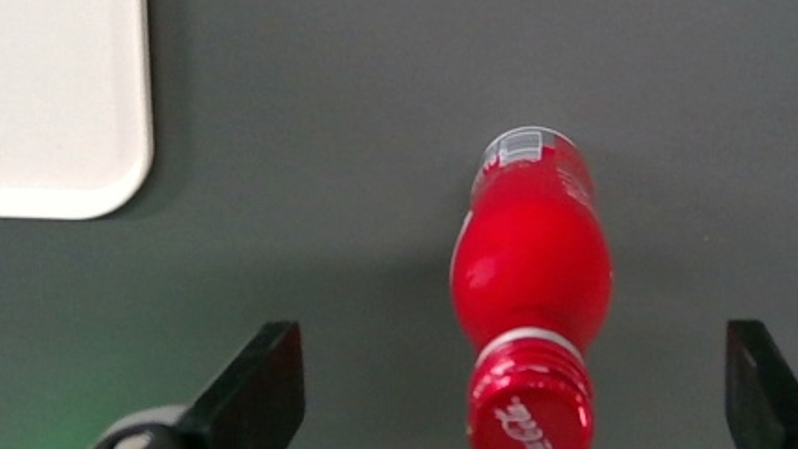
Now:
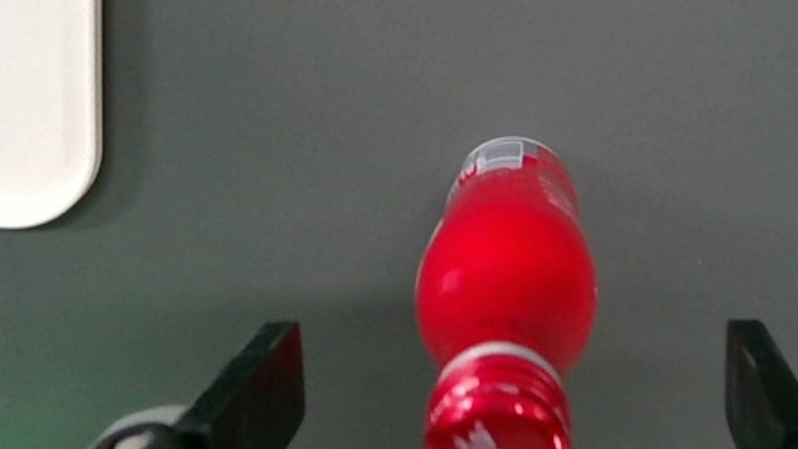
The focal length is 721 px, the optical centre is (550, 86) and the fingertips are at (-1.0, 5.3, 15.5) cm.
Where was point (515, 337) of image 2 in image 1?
[542, 322]
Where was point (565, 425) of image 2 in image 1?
[588, 397]
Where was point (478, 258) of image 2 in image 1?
[505, 248]
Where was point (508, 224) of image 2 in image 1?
[530, 216]
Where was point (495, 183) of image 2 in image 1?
[517, 175]
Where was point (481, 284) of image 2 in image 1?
[510, 273]
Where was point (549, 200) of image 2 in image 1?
[567, 192]
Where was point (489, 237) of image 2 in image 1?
[514, 229]
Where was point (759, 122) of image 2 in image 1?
[761, 108]
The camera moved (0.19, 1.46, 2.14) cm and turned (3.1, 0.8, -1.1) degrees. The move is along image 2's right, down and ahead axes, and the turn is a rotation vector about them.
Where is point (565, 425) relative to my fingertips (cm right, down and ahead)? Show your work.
In image 1: (588, 397)
Lens distortion: small
Without the rotation = (588, 397) rotated by (-3.1, -0.8, 1.1) degrees = (572, 445)
Shift in y = 445 - 425 = 20 px
Pixels from centre = 445 - 86 = 359 px
Depth = (focal length × move down - pixels from centre × move ahead) / shift = (721 × 1.46 - 359 × 2.14) / 20 = (1052.66 - 768.26) / 20 = 284.4 / 20 = 14.2 cm
Right of the camera = (x - centre x) × depth / focal length = (565 - 550) × 14.2 / 721 = 0.3 cm
Down from the camera = (y - centre y) × depth / focal length = (425 - 86) × 14.2 / 721 = 6.7 cm
Offset = (right, down, depth) - fingertips = (0.3, 6.7, 14.2) - (-1.0, 5.3, 15.5) = (1.3, 1.4, -1.3) cm
Between the fingers? maybe
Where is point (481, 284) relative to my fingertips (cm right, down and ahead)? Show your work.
In image 1: (510, 273)
Lens distortion: small
Without the rotation = (510, 273) rotated by (-3.1, -0.8, 1.1) degrees = (495, 315)
Shift in y = 315 - 284 = 31 px
Pixels from centre = 315 - 86 = 229 px
Depth = (focal length × move down - pixels from centre × move ahead) / shift = (721 × 1.46 - 229 × 2.14) / 31 = (1052.66 - 490.06) / 31 = 562.6 / 31 = 18.1 cm
Right of the camera = (x - centre x) × depth / focal length = (481 - 550) × 18.1 / 721 = -1.7 cm
Down from the camera = (y - centre y) × depth / focal length = (284 - 86) × 18.1 / 721 = 5.0 cm
Offset = (right, down, depth) - fingertips = (-1.7, 5.0, 18.1) - (-1.0, 5.3, 15.5) = (-0.7, -0.3, 2.6) cm
Between the fingers? no
